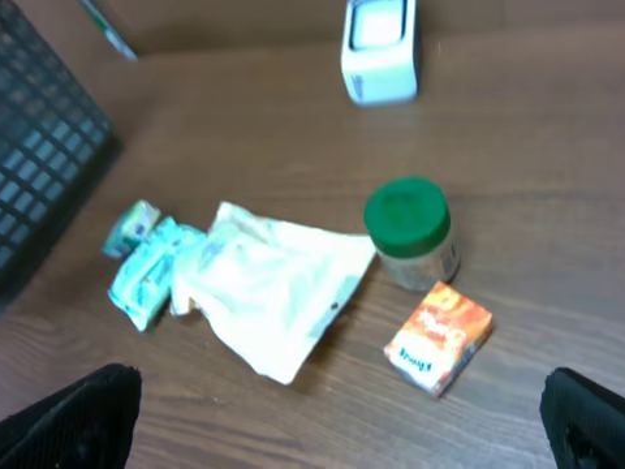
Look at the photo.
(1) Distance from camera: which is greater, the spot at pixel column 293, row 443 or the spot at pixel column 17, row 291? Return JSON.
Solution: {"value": "spot at pixel column 17, row 291"}
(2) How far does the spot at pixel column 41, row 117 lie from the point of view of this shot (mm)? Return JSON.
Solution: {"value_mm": 594}
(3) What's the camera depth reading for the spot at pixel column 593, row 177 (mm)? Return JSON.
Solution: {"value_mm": 364}
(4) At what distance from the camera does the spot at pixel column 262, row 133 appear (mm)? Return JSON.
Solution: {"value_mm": 597}
